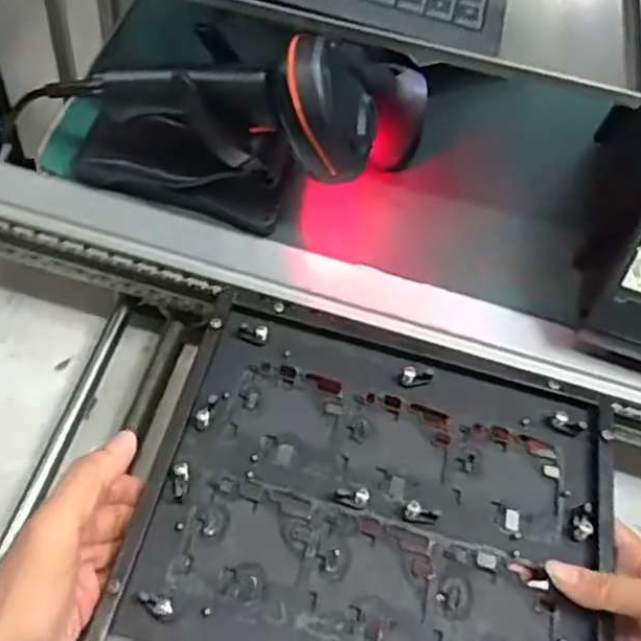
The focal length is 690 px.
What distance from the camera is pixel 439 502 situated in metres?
0.42

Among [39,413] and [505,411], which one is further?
[39,413]

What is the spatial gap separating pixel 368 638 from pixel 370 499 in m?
0.08

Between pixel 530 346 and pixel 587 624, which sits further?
pixel 530 346

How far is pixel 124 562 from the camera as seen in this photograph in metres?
0.37

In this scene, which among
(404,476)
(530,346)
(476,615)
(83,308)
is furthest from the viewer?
(83,308)

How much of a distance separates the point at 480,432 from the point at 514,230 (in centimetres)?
16.9

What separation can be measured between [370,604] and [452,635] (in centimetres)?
4.6

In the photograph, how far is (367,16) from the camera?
412 mm

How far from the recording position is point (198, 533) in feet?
1.28

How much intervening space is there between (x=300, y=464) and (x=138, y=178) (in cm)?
24.1

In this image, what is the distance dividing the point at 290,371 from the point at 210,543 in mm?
119

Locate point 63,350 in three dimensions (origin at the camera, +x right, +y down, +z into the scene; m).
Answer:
(-0.212, 0.025, 0.559)

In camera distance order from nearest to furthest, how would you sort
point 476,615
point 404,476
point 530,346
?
point 476,615
point 404,476
point 530,346

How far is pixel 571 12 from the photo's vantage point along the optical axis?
476mm

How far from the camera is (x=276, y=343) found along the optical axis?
458mm

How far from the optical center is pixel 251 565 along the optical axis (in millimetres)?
386

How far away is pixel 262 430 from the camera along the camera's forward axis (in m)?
0.43

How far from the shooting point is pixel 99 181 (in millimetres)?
501

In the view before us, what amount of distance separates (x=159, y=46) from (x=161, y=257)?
19.7 centimetres

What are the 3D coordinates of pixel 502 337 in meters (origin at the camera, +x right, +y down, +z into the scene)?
(0.129, 0.012, 0.497)

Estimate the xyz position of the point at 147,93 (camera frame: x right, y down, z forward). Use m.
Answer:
(-0.112, -0.146, 0.437)

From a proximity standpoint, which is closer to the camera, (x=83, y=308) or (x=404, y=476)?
(x=404, y=476)
